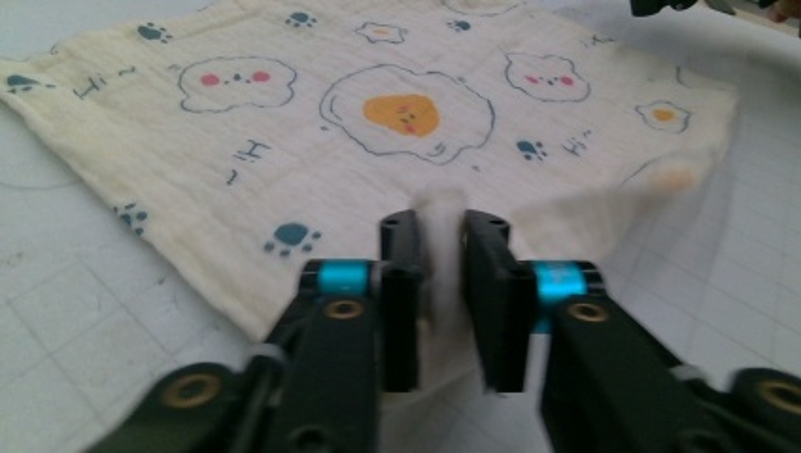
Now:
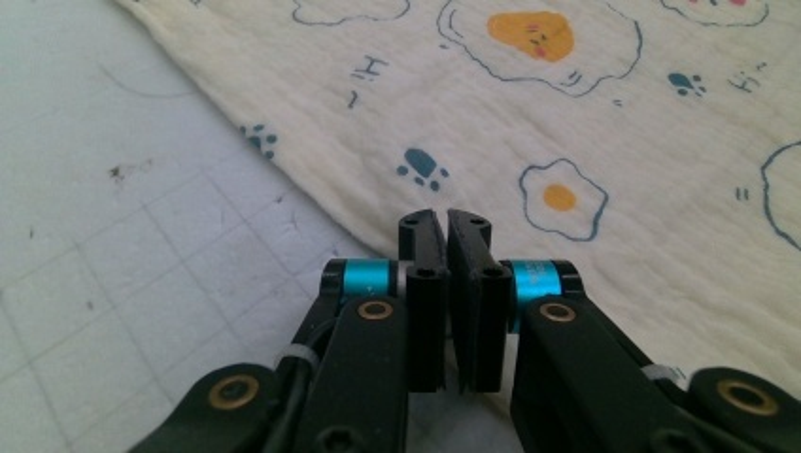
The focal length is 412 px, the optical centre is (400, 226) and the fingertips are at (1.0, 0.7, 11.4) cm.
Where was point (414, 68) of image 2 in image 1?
[294, 151]
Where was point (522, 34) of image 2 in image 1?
[393, 115]
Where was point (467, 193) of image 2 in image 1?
[338, 253]
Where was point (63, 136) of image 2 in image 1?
out of view
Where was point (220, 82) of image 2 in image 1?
[95, 165]
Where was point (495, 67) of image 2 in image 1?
[370, 143]
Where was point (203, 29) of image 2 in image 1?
[84, 118]
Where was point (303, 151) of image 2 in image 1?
[172, 224]
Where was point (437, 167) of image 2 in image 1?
[310, 232]
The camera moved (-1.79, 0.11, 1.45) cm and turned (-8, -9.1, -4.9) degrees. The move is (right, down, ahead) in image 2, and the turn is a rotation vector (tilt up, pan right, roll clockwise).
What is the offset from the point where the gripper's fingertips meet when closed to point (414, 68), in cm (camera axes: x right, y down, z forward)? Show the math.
In image 1: (294, 151)
Lens distortion: small
With the camera's turn undone = (294, 151) rotated by (8, 9.1, 4.9) degrees = (368, 86)
Disparity in x = 368 - 414 = -46 px
Pixels from centre = 368 - 400 = -32 px
Depth = (focal length * move right - pixels from centre * move ahead) / disparity = (412 * (-1.79) - (-32) * 1.45) / (-46) = (-737.48 - (-46.4)) / (-46) = -691.08 / (-46) = 15.0 cm
Right of the camera = (x - centre x) * depth / focal length = (414 - 400) * 15.0 / 412 = 0.5 cm
Down from the camera = (y - centre y) * depth / focal length = (68 - 226) * 15.0 / 412 = -5.8 cm
From the fingertips = (right, down, depth) - fingertips = (0.5, -5.8, 15.0) - (1.0, 0.7, 11.4) = (-0.5, -6.5, 3.6) cm
Between the fingers? no
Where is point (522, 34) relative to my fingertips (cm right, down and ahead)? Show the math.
In image 1: (393, 115)
Lens distortion: small
With the camera's turn undone = (393, 115) rotated by (8, 9.1, 4.9) degrees = (473, 51)
Disparity in x = 473 - 522 = -49 px
Pixels from centre = 473 - 400 = 73 px
Depth = (focal length * move right - pixels from centre * move ahead) / disparity = (412 * (-1.79) - 73 * 1.45) / (-49) = (-737.48 - 105.85) / (-49) = -843.33 / (-49) = 17.2 cm
Right of the camera = (x - centre x) * depth / focal length = (522 - 400) * 17.2 / 412 = 5.1 cm
Down from the camera = (y - centre y) * depth / focal length = (34 - 226) * 17.2 / 412 = -8.0 cm
From the fingertips = (right, down, depth) - fingertips = (5.1, -8.0, 17.2) - (1.0, 0.7, 11.4) = (4.1, -8.7, 5.8) cm
Between the fingers? no
